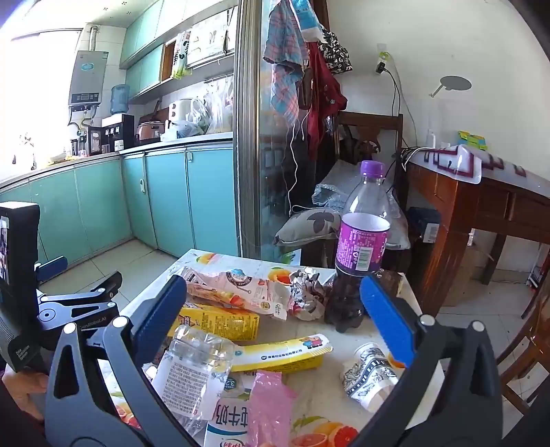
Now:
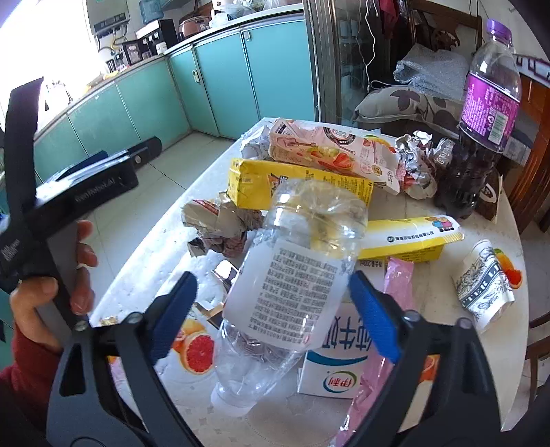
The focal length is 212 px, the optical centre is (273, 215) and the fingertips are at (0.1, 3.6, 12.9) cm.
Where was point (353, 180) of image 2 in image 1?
[240, 317]
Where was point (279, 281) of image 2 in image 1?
[175, 378]
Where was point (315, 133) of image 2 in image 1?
[218, 279]
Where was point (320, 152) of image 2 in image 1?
[219, 295]
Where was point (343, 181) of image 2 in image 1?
[231, 318]
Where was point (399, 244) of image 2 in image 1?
[271, 361]
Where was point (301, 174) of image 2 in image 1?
[199, 315]
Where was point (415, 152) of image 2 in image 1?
[300, 286]
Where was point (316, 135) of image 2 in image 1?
[219, 280]
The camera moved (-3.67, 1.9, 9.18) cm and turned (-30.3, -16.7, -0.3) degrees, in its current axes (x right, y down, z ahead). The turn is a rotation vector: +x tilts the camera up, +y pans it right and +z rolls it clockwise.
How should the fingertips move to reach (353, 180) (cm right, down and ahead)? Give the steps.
Match in image 1: (240, 317)
Lens distortion: too large to triangulate
Depth by eye ≈ 18.2 cm
Right of the camera ≈ 7.3 cm
Down from the camera ≈ -3.2 cm
From the fingertips = (right, down, depth) − fingertips = (7.3, -3.2, 18.2) − (0.1, 3.6, 12.9) = (7.2, -6.8, 5.3) cm
Would closing now pinch that exact spot? no
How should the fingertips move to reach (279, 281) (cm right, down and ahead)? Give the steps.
Match in image 1: (175, 378)
Lens distortion: too large to triangulate
Depth by eye ≈ 9.2 cm
Right of the camera = (x − centre x) × depth ÷ focal length = (279 − 273) × 9.2 ÷ 212 = 0.3 cm
Down from the camera = (y − centre y) × depth ÷ focal length = (281 − 215) × 9.2 ÷ 212 = 2.9 cm
From the fingertips = (right, down, depth) − fingertips = (0.3, 2.9, 9.2) − (0.1, 3.6, 12.9) = (0.2, -0.7, -3.7) cm
Would closing now pinch that exact spot? maybe
